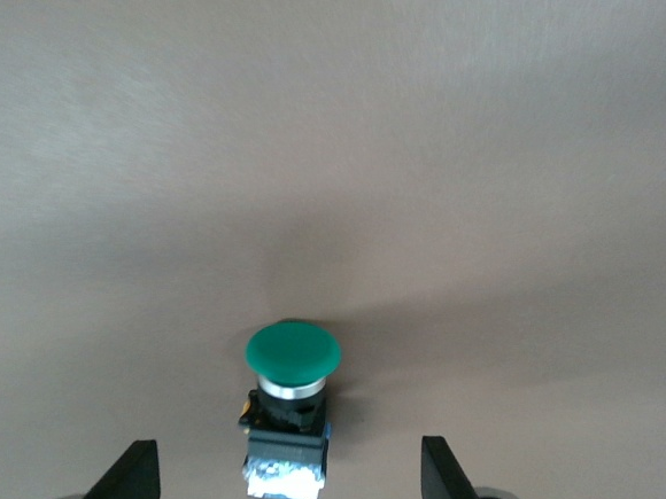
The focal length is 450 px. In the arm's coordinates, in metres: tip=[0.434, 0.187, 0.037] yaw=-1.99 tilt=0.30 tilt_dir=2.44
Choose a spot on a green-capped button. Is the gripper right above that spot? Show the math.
Green-capped button: pixel (292, 352)
Spot straight below the gripper: (298, 417)
Error right in the picture ≈ -0.002 m
Error up in the picture ≈ 0.026 m
Picture right, in the arm's axes = (cos(yaw), sin(yaw)) = (cos(-1.99), sin(-1.99)) = (-0.407, -0.913)
Picture up, in the arm's axes = (-sin(yaw), cos(yaw)) = (0.913, -0.407)
Move = error right × picture right + error up × picture up = -0.002 × (-0.407, -0.913) + 0.026 × (0.913, -0.407) = (0.025, -0.009) m
New position = tip + move = (0.434, 0.187) + (0.025, -0.009) = (0.459, 0.178) m
Length of the move = √(0.025² + (-0.009)²) = 0.027 m
Lined up (within 0.02 m)? 0.027 ≥ 0.02, so no
